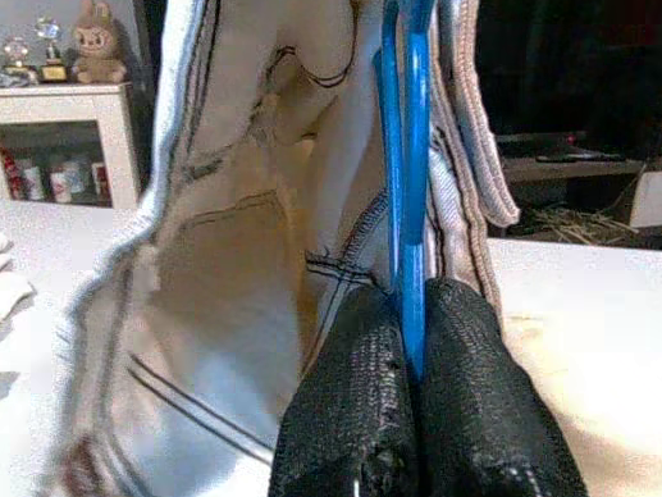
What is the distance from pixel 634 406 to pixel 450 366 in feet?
1.256

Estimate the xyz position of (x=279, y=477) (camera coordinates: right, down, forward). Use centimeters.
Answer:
(-0.6, 2.7, 6.2)

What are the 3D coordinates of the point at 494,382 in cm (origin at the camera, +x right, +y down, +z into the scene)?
(2.0, 1.7, 6.4)

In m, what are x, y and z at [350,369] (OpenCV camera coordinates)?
(0.002, 0.016, 0.067)

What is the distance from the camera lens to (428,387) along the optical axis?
6.8 centimetres

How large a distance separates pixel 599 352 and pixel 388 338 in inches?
17.35

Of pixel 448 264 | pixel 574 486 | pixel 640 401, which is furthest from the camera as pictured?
pixel 640 401

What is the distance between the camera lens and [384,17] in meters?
0.127

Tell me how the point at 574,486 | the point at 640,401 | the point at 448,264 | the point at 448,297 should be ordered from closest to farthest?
the point at 574,486, the point at 448,297, the point at 448,264, the point at 640,401

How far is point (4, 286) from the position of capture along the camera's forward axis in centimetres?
57.3

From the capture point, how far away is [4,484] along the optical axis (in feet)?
1.065

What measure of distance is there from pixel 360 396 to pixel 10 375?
466mm

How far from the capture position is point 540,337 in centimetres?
46.3

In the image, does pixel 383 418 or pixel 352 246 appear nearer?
pixel 383 418

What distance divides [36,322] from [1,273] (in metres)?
0.120

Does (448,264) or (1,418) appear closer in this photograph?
(448,264)

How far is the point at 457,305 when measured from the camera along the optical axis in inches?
3.13

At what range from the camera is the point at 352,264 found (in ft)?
0.534

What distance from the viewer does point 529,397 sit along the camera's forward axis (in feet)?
0.208

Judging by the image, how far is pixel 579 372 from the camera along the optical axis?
0.414 m

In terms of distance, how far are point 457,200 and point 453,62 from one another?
1.36 inches

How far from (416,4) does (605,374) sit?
413mm

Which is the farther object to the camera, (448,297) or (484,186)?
(484,186)
